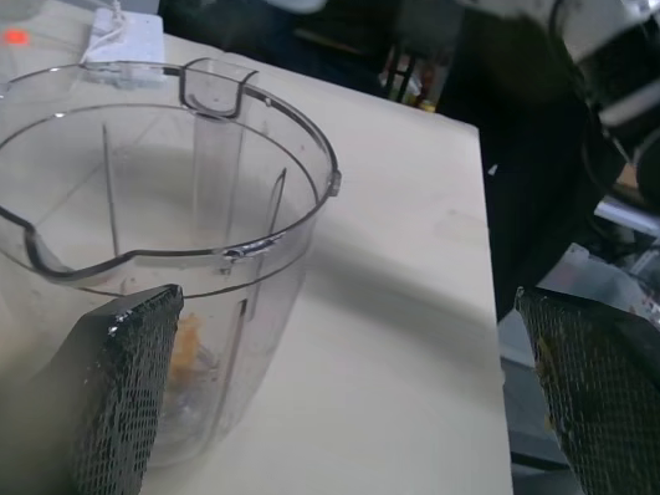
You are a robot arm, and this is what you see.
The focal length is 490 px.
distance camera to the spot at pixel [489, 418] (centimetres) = 33.4
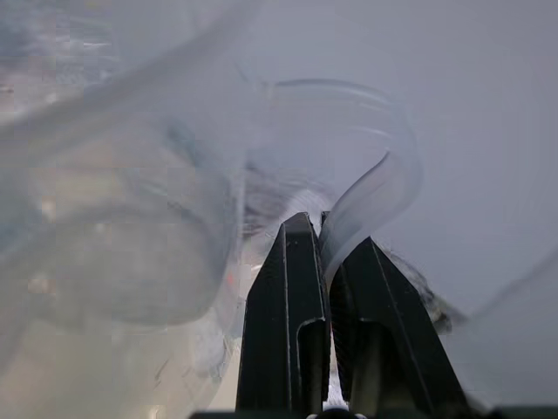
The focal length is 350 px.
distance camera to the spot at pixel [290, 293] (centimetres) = 6.4
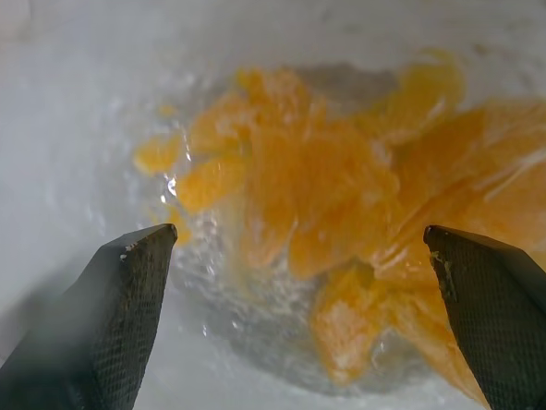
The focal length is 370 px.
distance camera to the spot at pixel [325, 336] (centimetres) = 12.5
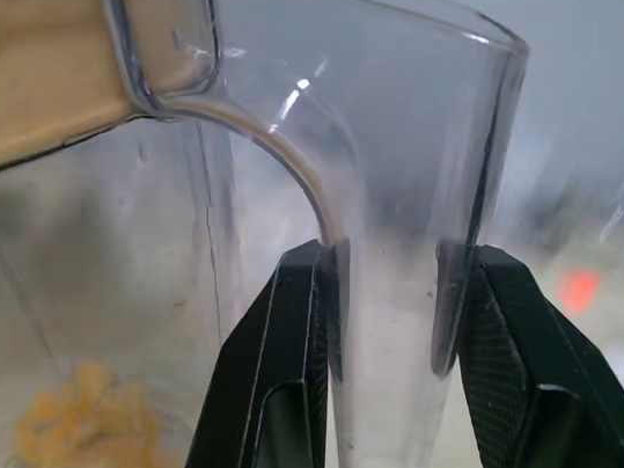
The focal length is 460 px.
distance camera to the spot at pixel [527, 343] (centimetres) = 6.5
